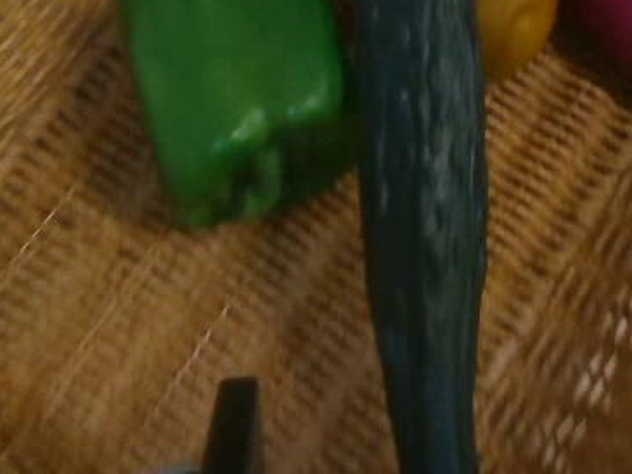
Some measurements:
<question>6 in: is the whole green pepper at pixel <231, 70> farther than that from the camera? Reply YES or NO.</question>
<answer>YES</answer>
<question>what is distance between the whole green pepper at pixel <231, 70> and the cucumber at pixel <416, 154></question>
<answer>About 2.4 in</answer>
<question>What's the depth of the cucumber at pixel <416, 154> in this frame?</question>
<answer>About 9.9 in</answer>
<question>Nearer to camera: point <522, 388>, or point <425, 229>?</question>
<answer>Point <425, 229></answer>
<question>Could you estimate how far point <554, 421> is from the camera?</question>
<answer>About 12.1 in</answer>
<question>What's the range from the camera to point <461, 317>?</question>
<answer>About 9.9 in</answer>
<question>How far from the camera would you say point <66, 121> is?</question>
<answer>About 13.4 in</answer>
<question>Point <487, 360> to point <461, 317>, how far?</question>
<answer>About 3.1 in</answer>
